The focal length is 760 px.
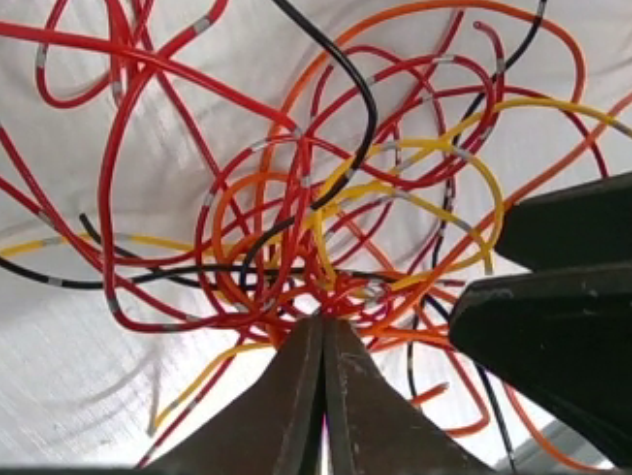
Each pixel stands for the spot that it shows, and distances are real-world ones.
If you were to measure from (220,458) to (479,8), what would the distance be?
0.135 metres

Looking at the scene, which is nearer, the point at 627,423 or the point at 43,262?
the point at 627,423

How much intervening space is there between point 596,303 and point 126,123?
0.093m

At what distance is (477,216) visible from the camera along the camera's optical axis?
21.2 centimetres

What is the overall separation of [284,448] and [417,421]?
0.060 ft

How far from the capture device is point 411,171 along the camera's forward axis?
19.1 cm

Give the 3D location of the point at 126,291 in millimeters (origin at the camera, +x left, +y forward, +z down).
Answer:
(43, 167, 12)

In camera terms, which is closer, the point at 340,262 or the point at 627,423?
the point at 627,423

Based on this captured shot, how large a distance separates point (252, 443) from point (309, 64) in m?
0.101

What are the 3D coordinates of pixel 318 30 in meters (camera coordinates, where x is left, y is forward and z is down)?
(0.000, 0.161, -0.043)

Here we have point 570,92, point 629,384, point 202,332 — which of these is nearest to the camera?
point 629,384

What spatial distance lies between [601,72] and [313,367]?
0.139 metres

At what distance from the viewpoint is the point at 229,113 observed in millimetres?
160

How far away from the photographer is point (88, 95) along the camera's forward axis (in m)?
0.144

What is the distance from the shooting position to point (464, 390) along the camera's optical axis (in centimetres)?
24.1

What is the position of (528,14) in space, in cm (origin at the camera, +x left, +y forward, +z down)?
(-5.1, 18.6, -5.4)

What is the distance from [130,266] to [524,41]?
0.363 feet

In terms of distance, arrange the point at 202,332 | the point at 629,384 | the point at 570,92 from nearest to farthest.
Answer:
the point at 629,384 → the point at 202,332 → the point at 570,92

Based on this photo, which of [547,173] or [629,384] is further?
[547,173]

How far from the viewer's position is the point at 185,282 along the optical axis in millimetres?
171

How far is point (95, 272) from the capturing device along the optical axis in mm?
159

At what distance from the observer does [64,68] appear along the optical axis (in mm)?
140

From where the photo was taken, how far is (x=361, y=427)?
88 mm
